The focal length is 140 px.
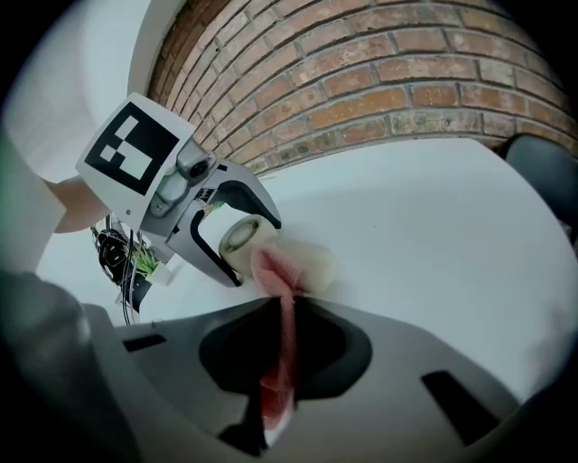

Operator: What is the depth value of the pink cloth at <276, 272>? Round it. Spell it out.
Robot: eleven centimetres
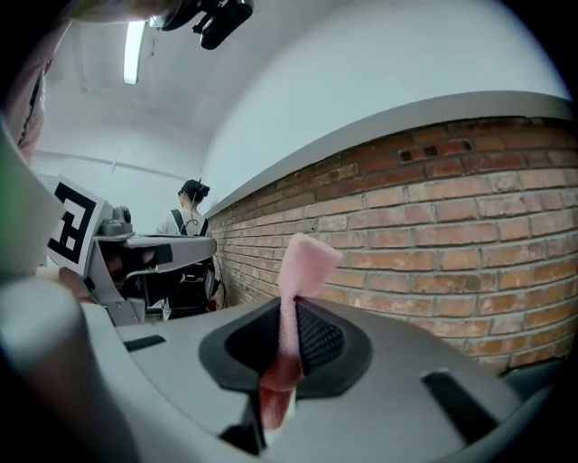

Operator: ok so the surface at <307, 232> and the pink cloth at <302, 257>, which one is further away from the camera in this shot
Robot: the surface at <307, 232>
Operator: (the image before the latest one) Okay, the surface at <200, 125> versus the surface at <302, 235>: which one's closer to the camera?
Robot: the surface at <302, 235>
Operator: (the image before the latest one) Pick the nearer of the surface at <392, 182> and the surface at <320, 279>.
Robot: the surface at <320, 279>
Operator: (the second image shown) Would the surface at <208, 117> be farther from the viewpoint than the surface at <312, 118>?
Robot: yes
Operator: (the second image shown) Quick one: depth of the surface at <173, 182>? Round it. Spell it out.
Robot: one hundred sixty-five centimetres
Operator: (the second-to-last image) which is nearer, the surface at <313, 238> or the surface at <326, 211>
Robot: the surface at <313, 238>
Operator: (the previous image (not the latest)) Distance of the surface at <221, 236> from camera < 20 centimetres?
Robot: no
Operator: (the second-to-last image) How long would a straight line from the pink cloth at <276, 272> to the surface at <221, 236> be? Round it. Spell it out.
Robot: twenty-two centimetres
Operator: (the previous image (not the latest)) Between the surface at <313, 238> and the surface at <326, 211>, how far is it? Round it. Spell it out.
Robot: five centimetres
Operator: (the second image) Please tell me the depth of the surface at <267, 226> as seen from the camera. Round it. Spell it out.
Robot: seventy-one centimetres
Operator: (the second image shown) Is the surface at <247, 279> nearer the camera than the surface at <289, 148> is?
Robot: no
